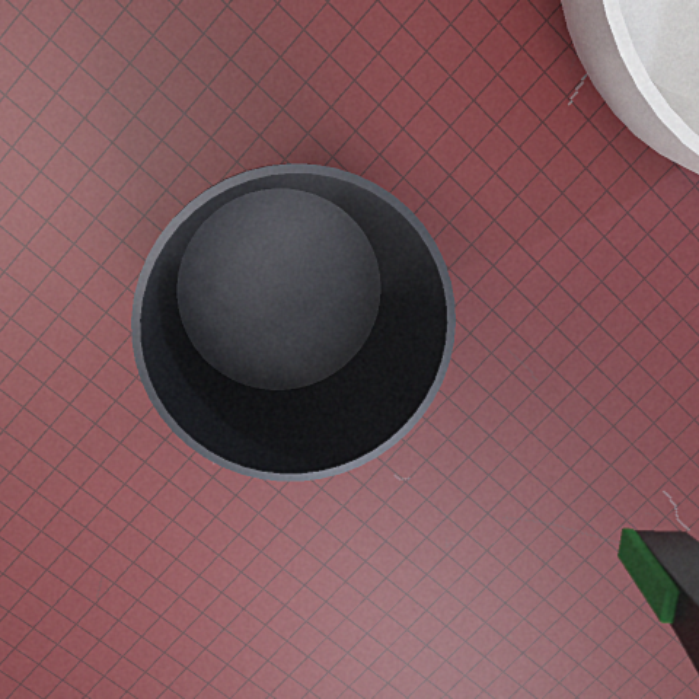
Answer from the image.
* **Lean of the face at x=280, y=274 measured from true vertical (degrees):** 90°
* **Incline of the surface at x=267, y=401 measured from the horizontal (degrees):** 77°
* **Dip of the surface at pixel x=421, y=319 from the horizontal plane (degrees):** 85°
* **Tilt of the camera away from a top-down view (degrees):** 17°
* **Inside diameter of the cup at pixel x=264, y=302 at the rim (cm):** 7.2 centimetres
